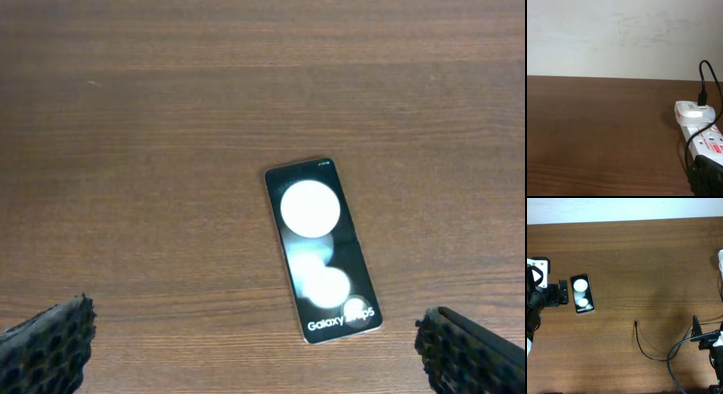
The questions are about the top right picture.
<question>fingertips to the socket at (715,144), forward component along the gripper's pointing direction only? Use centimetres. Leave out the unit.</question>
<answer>17.4</answer>
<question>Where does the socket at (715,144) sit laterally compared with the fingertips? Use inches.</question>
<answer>7.2 to the right</answer>
